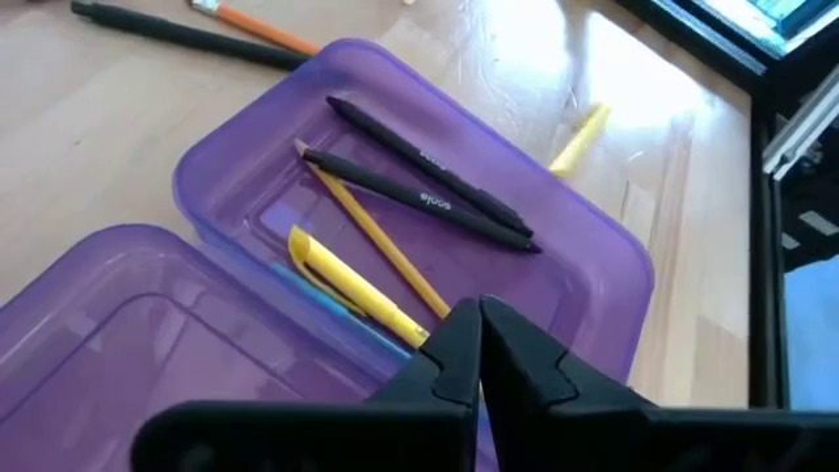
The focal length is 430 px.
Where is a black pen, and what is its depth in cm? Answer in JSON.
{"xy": [333, 164], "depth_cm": 23.2}
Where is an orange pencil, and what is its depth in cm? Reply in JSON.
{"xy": [264, 30], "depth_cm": 25.9}
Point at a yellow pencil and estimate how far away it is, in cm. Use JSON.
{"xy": [365, 222], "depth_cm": 22.8}
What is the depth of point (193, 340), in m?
0.18
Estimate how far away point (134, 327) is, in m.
0.17
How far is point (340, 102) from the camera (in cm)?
25.4
